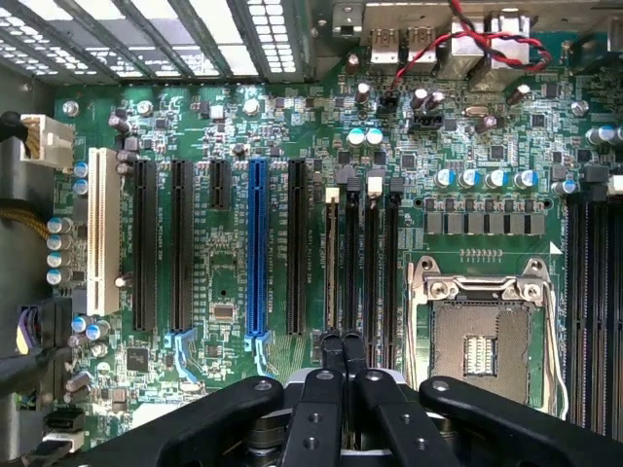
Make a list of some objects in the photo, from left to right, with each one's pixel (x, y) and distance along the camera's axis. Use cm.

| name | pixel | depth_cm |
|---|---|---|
| white cable connector | [51, 142] | 18.8 |
| silver capacitor | [56, 225] | 20.0 |
| silver capacitor | [56, 259] | 20.0 |
| silver capacitor | [61, 241] | 20.1 |
| silver capacitor | [81, 379] | 20.2 |
| silver capacitor | [82, 395] | 20.4 |
| white PCI slot | [104, 187] | 19.2 |
| black PCI slot | [145, 230] | 20.1 |
| black PCI slot | [182, 171] | 19.5 |
| black RAM slot | [220, 170] | 19.6 |
| blue PCI slot | [258, 196] | 19.7 |
| black PCI slot | [297, 250] | 19.4 |
| black PCI slot | [332, 201] | 16.9 |
| black PCI slot | [351, 236] | 19.8 |
| black RAM slot | [371, 214] | 19.4 |
| black RAM slot | [393, 200] | 18.6 |
| green motherboard | [461, 179] | 19.3 |
| black RAM slot | [577, 245] | 19.1 |
| silver capacitor | [604, 134] | 18.7 |
| black RAM slot | [611, 352] | 19.1 |

